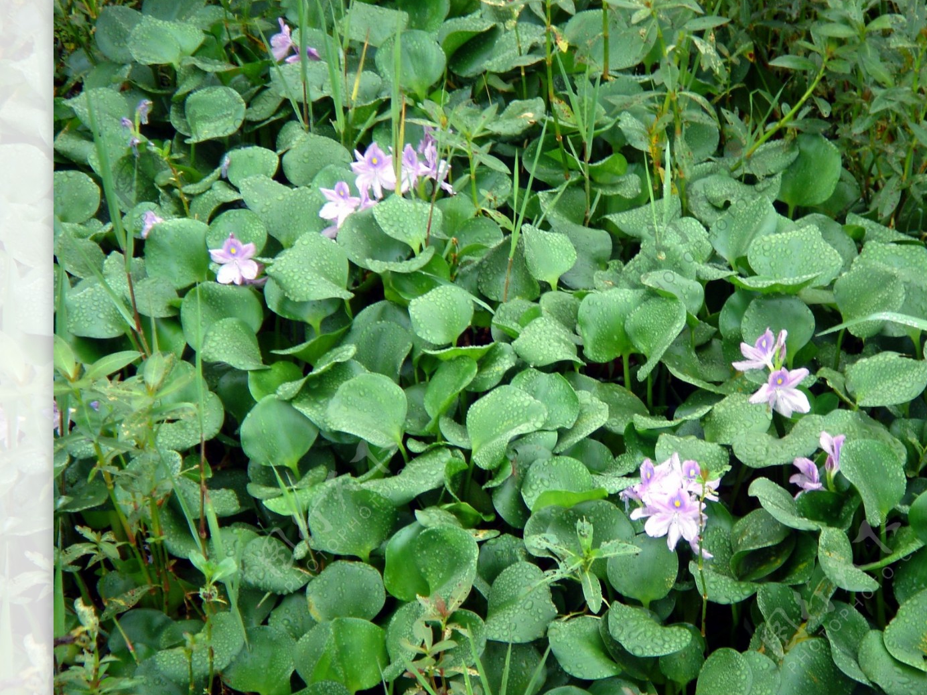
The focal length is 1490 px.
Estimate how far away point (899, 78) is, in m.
1.66
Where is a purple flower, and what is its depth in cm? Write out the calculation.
Pixel: (672, 500)
Edges: (650, 460), (698, 554)
Apparent size = √((698 − 650)² + (554 − 460)²) = 106 px
Actual size ≈ 10.5 cm
Depth = focal length × actual size / apparent size = 1490 × 10.5 / 106 = 147.6 cm
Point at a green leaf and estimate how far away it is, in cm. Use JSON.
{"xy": [903, 674], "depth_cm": 142.8}
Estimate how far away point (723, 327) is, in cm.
159.8
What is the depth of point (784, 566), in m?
1.49
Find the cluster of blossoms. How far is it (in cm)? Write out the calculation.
Pixel: (384, 179)
Edges: (321, 210), (439, 152)
Apparent size = √((439 − 321)² + (210 − 152)²) = 131 px
Actual size ≈ 14.7 cm
Depth = focal length × actual size / apparent size = 1490 × 14.7 / 131 = 167.2 cm
